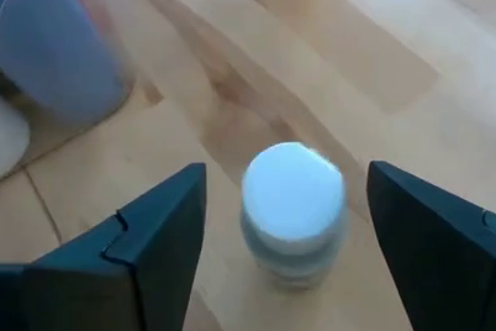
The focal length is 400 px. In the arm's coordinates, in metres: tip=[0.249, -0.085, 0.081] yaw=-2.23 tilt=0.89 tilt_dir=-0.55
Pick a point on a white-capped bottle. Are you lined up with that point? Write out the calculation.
White-capped bottle: pixel (291, 210)
Where the gripper would land if lowered vertically: (297, 182)
Offset right in the image ≈ -0.002 m
Offset up in the image ≈ -0.009 m
Image right, in the arm's axes = (cos(yaw), sin(yaw)) = (cos(-2.23), sin(-2.23)) = (-0.612, -0.790)
Image up, in the arm's axes = (-sin(yaw), cos(yaw)) = (0.790, -0.612)
Move = offset right * image right + offset up * image up = -0.002 * (-0.612, -0.790) + (-0.009) * (0.790, -0.612) = (-0.006, 0.007) m
New position = tip + move = (0.249, -0.085) + (-0.006, 0.007) = (0.243, -0.078) m
Length of the move = sqrt((-0.006)^2 + 0.007^2) = 0.009 m
Lined up (within 0.02 m)? 0.009 < 0.02, so yes
